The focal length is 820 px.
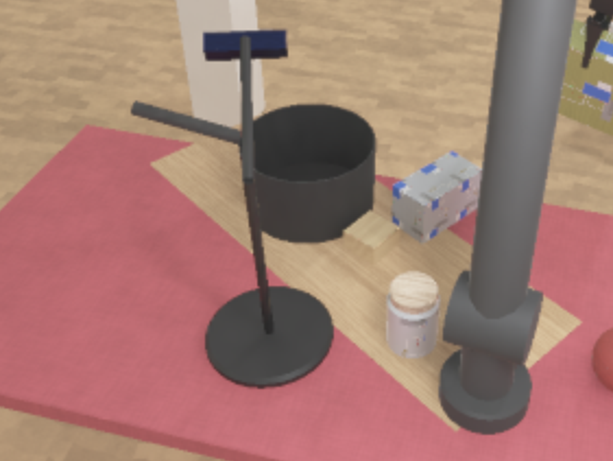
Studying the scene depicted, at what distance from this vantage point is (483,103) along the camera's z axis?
2.883 meters

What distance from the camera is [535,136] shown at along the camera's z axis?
72.1cm

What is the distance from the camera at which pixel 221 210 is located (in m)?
1.280

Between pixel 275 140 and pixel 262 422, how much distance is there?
47.8 centimetres

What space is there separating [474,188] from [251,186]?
1.590ft

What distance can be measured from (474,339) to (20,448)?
1.381 m

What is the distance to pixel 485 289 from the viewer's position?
844 millimetres

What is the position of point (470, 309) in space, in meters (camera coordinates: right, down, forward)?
(0.174, 0.083, 0.871)

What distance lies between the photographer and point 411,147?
8.880 feet

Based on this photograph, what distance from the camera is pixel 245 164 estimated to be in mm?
839

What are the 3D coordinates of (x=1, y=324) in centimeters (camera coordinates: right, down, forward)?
(-38.4, 11.5, 113.7)

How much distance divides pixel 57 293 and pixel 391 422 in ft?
1.606

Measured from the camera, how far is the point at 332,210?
3.862 ft

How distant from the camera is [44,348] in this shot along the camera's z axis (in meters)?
1.101
